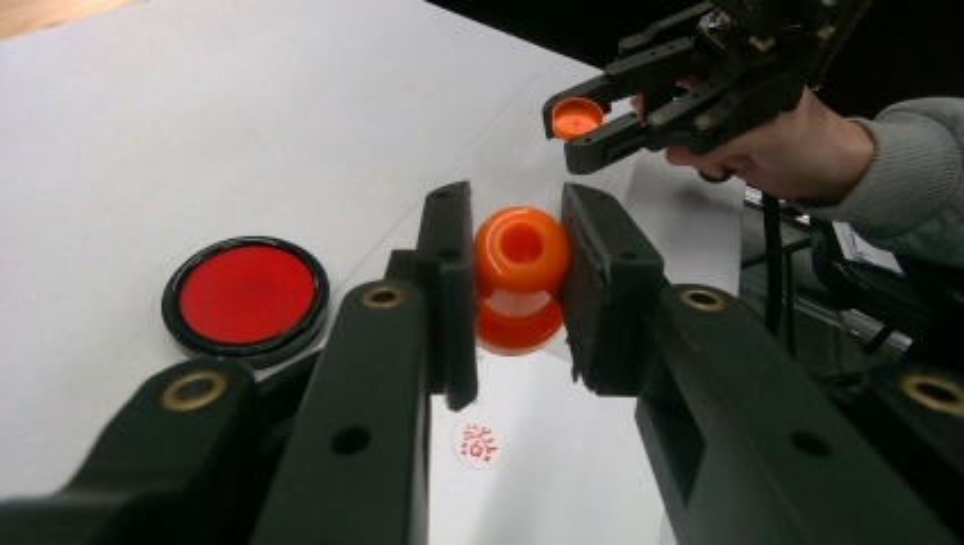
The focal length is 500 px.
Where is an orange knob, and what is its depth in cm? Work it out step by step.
Pixel: (519, 239)
Opposite edges: (521, 207), (521, 353)
Apparent size = 353 − 207 = 146 px
True size ≈ 3.0 cm
Distance = focal length × true size / apparent size = 500 × 3.0 / 146 = 10.3 cm
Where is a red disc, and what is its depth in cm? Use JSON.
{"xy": [248, 289], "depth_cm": 22.1}
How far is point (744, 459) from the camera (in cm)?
4.9
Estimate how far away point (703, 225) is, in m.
0.34
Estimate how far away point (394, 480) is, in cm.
4.5
